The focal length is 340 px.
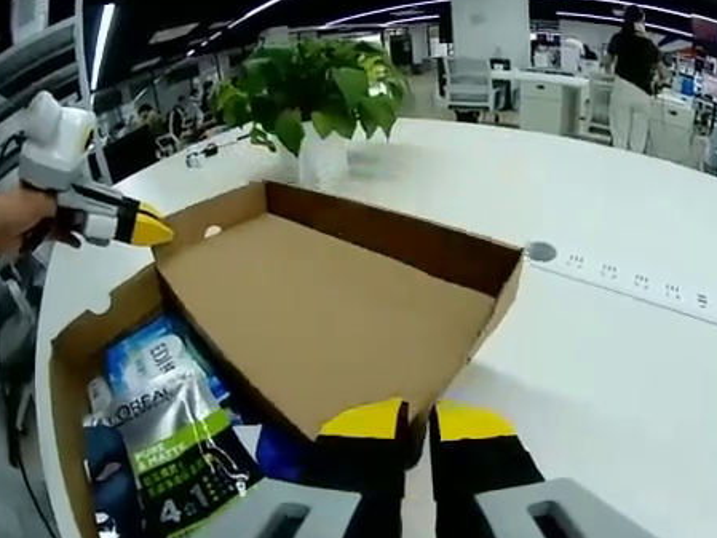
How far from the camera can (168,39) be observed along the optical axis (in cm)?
444.4

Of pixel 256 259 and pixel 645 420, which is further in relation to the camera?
pixel 256 259

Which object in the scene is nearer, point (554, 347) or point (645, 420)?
point (645, 420)

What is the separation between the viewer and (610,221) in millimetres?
374

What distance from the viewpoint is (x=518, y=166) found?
571 mm

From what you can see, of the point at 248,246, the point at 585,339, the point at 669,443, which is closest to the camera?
the point at 669,443

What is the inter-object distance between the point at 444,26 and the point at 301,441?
243.46 inches

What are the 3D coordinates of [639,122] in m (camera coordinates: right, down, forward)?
(1.954, -1.056, 1.598)

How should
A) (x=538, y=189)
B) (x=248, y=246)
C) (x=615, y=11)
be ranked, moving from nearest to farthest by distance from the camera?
(x=248, y=246), (x=538, y=189), (x=615, y=11)

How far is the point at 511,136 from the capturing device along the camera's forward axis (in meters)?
0.747

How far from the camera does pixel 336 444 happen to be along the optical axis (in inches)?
3.33

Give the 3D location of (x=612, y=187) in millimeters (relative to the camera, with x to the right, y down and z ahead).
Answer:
(441, -143, 456)

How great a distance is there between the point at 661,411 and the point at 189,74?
714.7cm

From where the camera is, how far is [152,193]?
2.900 ft

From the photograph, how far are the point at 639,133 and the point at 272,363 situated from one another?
271.5 centimetres

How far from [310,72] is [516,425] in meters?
0.552

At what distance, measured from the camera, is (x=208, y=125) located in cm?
498.6

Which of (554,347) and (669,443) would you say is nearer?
(669,443)

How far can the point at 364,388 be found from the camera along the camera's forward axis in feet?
0.537

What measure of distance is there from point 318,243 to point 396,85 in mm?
456

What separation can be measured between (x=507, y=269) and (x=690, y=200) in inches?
21.61

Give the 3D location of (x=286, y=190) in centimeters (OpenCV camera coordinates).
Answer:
(-7.5, -7.9, 33.6)

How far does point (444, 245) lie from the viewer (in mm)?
222
